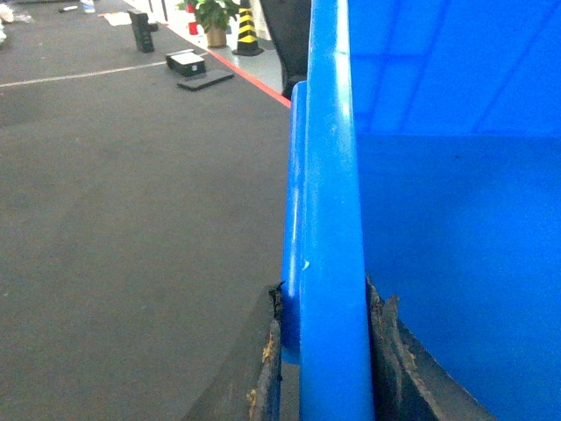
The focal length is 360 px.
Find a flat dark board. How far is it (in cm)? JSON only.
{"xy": [205, 82], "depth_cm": 101.5}
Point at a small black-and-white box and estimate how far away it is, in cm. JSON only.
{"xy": [186, 62], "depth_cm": 106.2}
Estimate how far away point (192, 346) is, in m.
0.376
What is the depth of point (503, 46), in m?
0.231
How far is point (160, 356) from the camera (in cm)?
36.7
